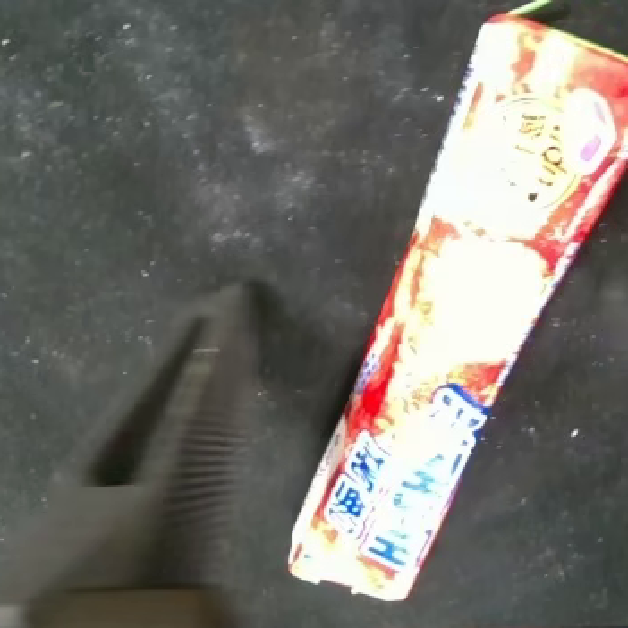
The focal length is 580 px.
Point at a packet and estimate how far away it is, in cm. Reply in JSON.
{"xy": [473, 322], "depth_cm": 10.3}
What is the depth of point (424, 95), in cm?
10.7
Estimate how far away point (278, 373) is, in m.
0.131
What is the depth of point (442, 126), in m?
0.109
